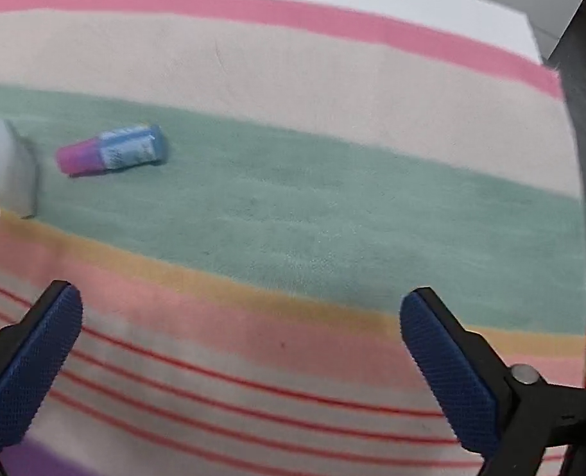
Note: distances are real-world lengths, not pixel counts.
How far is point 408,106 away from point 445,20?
98mm

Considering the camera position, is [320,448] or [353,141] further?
[353,141]

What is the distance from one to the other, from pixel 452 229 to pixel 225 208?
0.115 m

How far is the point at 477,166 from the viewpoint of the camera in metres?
0.205

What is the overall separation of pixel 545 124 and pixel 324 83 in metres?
0.156

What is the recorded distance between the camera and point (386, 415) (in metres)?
0.161

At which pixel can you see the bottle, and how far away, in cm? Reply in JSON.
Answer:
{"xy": [112, 150], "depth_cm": 17.6}

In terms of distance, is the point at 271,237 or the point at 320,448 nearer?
the point at 320,448

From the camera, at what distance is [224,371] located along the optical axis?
6.42 inches

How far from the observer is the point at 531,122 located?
219 mm

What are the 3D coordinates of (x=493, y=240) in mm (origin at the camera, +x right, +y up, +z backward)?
(106, -5, -191)

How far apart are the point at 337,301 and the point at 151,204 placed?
100mm

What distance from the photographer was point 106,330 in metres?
0.164

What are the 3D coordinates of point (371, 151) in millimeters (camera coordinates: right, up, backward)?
(42, 44, -203)

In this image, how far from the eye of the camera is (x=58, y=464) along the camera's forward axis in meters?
0.139

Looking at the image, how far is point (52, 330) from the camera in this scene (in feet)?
0.287

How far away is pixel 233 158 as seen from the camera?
197mm

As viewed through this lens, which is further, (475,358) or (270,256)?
(270,256)
